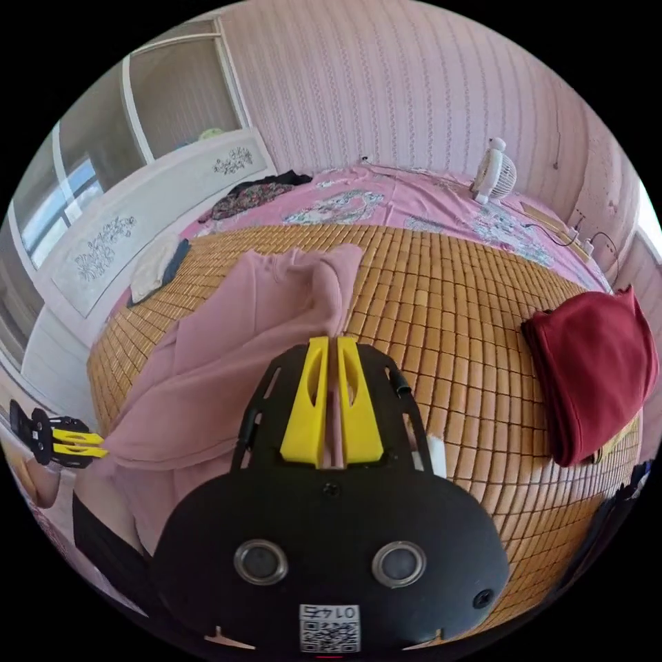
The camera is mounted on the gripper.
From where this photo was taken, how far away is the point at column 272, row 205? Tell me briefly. In camera coordinates, the point at column 272, row 205 has a depth of 738mm.
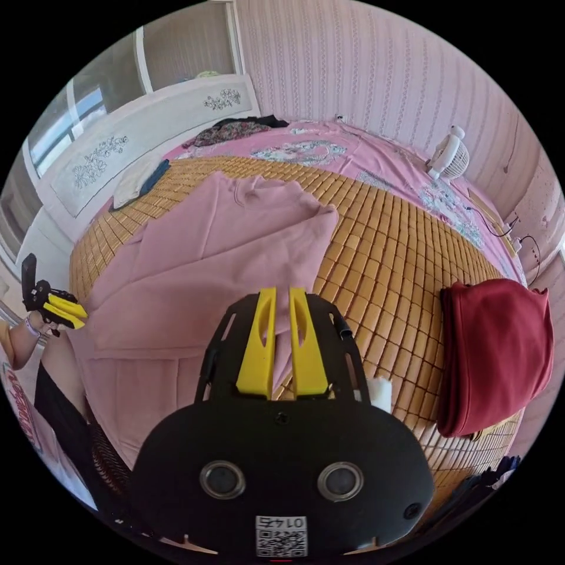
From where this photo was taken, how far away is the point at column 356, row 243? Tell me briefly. In camera coordinates, the point at column 356, row 243 has a depth of 273mm.
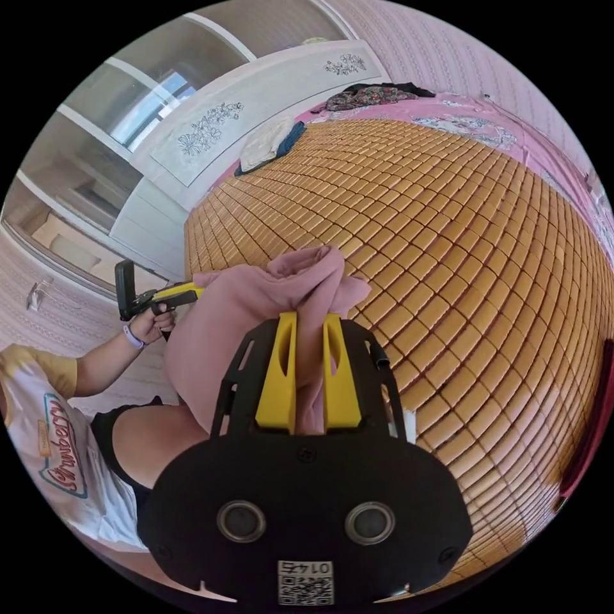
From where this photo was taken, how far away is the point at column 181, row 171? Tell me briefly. In camera coordinates, the point at column 181, row 171 has a depth of 656mm.
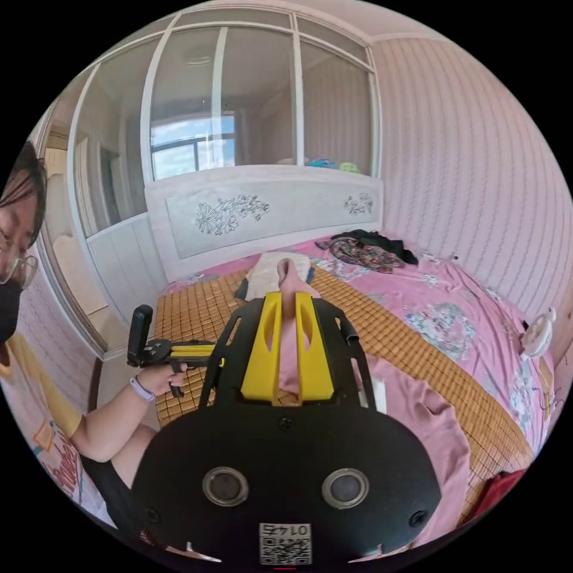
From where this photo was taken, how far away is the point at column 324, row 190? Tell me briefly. In camera coordinates, the point at column 324, row 190 has a depth of 1011mm.
